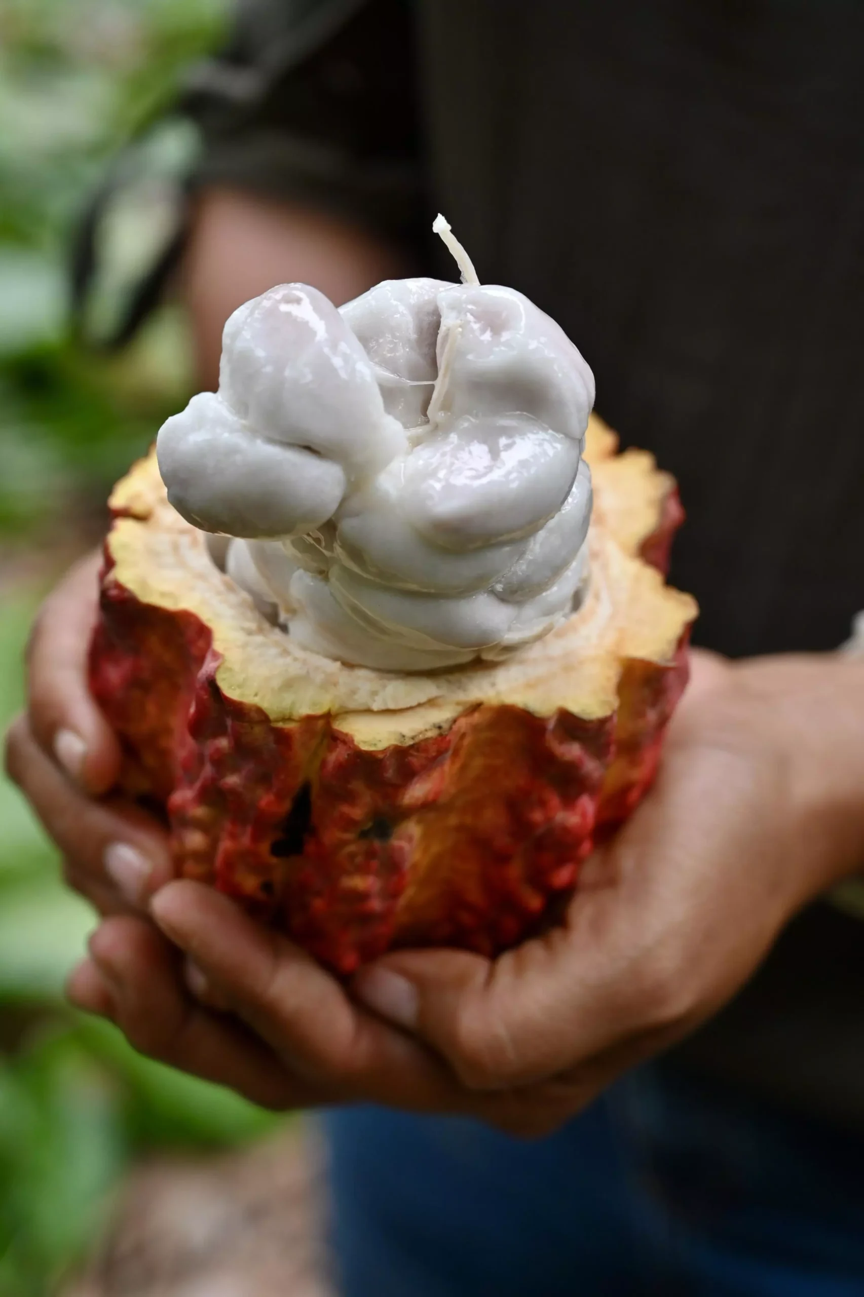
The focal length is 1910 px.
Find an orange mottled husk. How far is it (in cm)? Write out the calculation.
Location: (371, 806)
Opposite edges: (127, 759), (626, 816)
Apparent size = sqrt((626 - 127)^2 + (816 - 759)^2) = 502 px
True size ≈ 8.4 cm
Depth = focal length * true size / apparent size = 1910 * 8.4 / 502 = 32.0 cm
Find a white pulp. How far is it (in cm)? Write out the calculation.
Location: (395, 470)
Opposite edges: (192, 399), (585, 532)
Apparent size = sqrt((585 - 192)^2 + (532 - 399)^2) = 415 px
True size ≈ 6.2 cm
Depth = focal length * true size / apparent size = 1910 * 6.2 / 415 = 28.5 cm
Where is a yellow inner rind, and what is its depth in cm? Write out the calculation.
Location: (419, 698)
Opposite edges: (113, 573), (694, 615)
Apparent size = sqrt((694 - 113)^2 + (615 - 573)^2) = 583 px
True size ≈ 9.8 cm
Depth = focal length * true size / apparent size = 1910 * 9.8 / 583 = 32.1 cm
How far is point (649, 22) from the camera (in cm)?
41.6
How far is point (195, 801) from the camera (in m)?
0.321
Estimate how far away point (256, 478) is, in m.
0.277
